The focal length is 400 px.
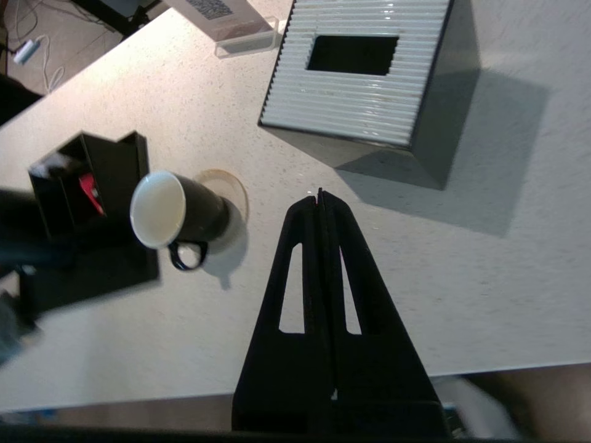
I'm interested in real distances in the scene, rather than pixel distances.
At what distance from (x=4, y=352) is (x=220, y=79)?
0.65 metres

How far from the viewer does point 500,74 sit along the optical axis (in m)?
0.38

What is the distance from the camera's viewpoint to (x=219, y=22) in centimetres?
51.3

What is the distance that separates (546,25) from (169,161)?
1.575 feet

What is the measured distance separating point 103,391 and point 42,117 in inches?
21.07

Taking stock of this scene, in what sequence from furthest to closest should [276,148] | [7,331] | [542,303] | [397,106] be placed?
[7,331]
[276,148]
[542,303]
[397,106]

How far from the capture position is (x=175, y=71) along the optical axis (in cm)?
59.8

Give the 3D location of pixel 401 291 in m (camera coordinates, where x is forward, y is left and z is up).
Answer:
(0.404, -0.108, -0.071)

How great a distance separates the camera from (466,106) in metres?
0.38

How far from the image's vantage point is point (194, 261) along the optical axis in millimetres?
542

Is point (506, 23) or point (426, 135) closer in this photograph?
point (426, 135)

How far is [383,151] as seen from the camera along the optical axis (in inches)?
11.55

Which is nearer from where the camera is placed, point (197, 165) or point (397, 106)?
point (397, 106)

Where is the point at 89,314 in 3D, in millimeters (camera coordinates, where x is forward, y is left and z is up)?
(644, 340, -153)

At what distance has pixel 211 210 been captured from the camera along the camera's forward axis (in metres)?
0.48

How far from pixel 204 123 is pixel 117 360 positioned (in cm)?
38.4

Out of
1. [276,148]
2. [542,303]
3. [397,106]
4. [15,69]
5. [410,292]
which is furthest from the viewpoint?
[15,69]

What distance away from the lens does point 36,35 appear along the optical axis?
2.29m

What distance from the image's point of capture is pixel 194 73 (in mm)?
579

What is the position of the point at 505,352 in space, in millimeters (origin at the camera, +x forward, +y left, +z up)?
(355, -188, -117)

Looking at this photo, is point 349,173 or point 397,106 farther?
point 349,173

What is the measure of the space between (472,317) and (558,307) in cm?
6.9

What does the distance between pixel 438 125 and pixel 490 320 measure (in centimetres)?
18.5
